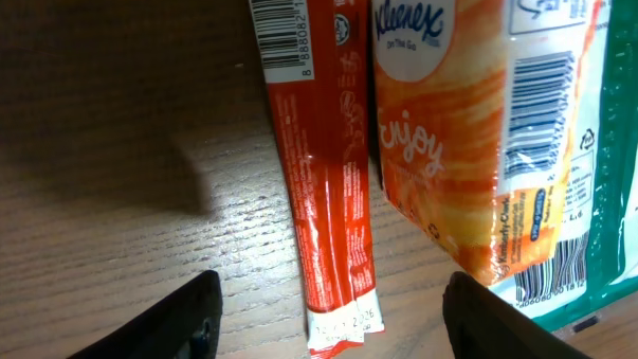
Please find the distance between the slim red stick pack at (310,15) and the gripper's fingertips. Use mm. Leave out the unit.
73
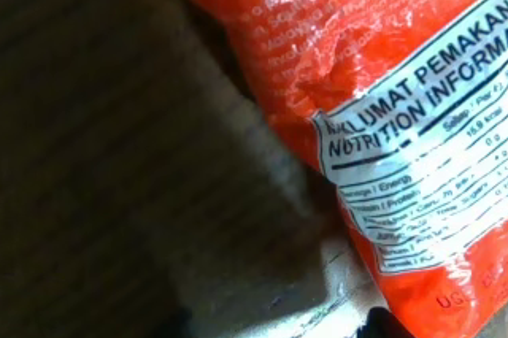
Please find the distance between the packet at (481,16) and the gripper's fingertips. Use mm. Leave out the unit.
65
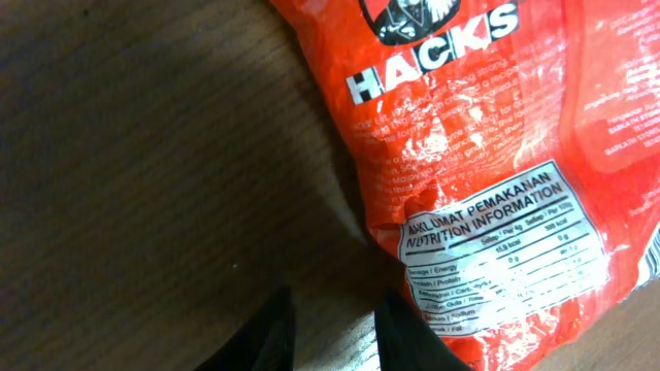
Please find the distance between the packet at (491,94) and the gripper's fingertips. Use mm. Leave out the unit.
68
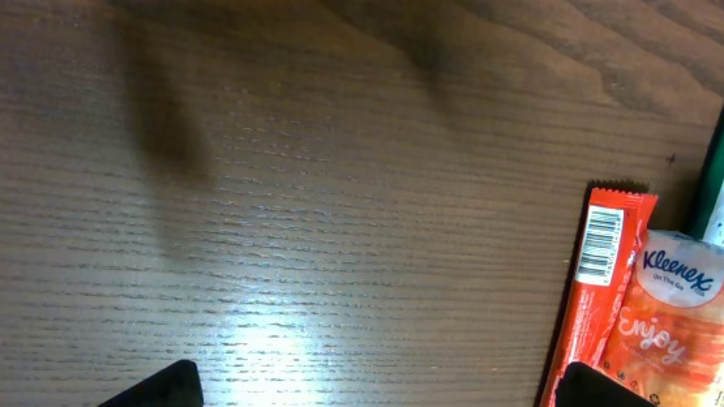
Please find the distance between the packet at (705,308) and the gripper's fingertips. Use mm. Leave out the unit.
138
